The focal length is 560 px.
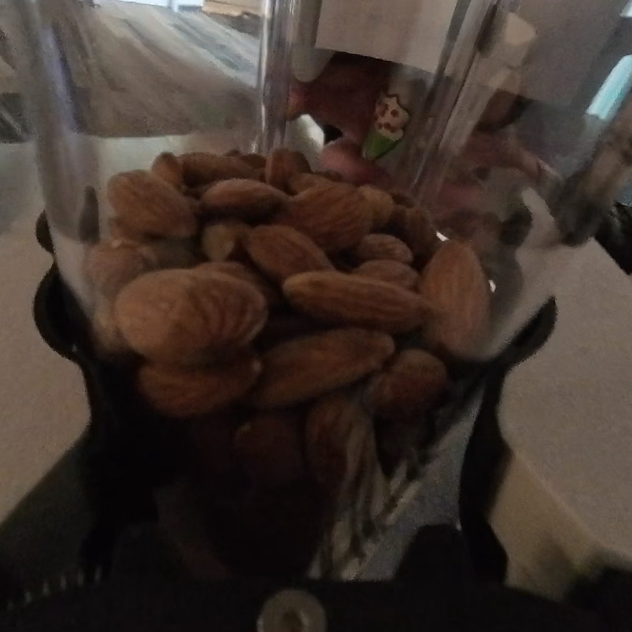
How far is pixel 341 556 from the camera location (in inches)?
3.95

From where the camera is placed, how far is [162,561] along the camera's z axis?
61 mm

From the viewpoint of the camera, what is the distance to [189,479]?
0.295ft

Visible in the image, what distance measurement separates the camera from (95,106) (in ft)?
0.228

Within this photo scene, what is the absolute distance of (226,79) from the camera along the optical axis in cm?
7.2

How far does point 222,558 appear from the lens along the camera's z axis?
0.098 m
